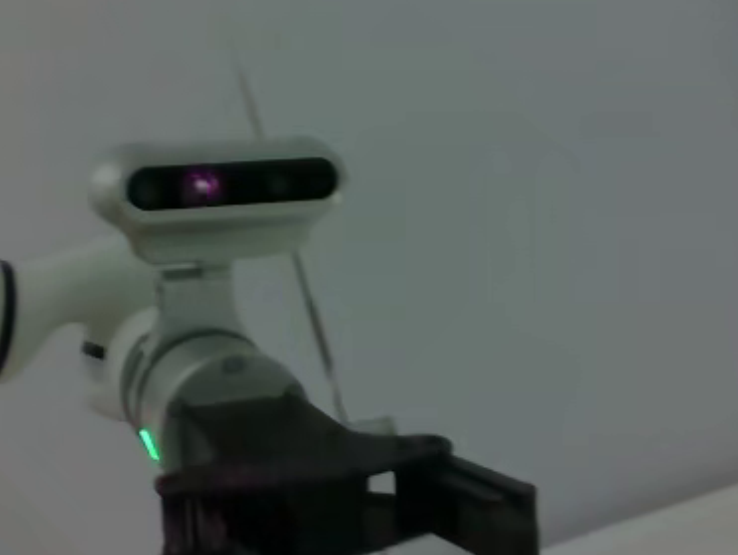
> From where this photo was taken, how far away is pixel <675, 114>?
~34.3 in
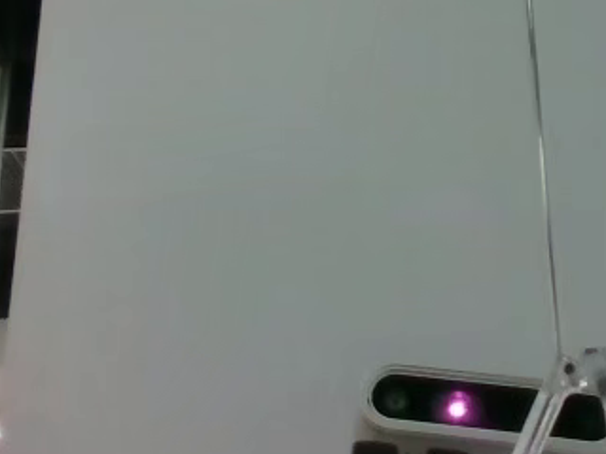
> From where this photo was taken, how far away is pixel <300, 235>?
~31.6 in
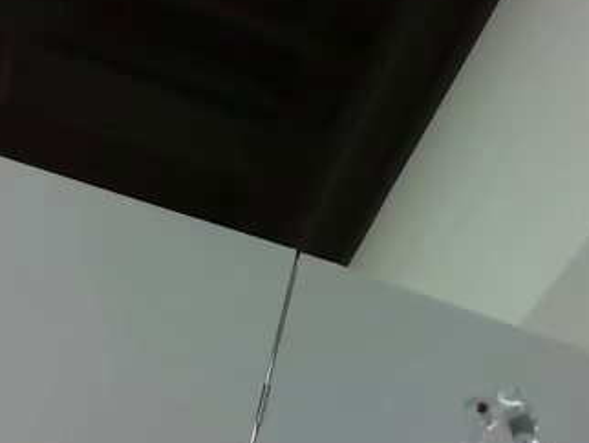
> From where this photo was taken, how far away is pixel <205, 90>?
~120.9 in
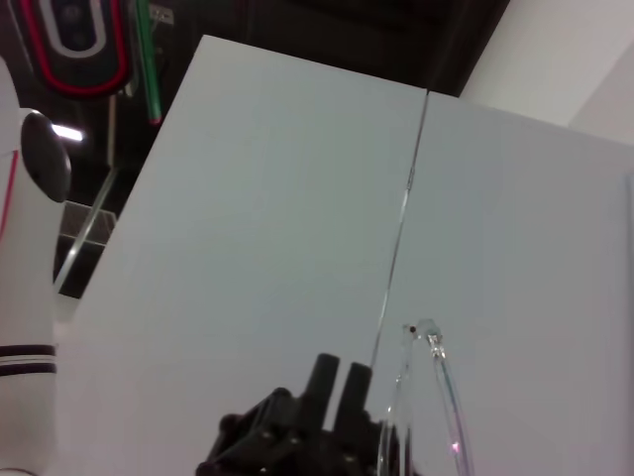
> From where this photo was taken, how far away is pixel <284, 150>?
~34.7 in
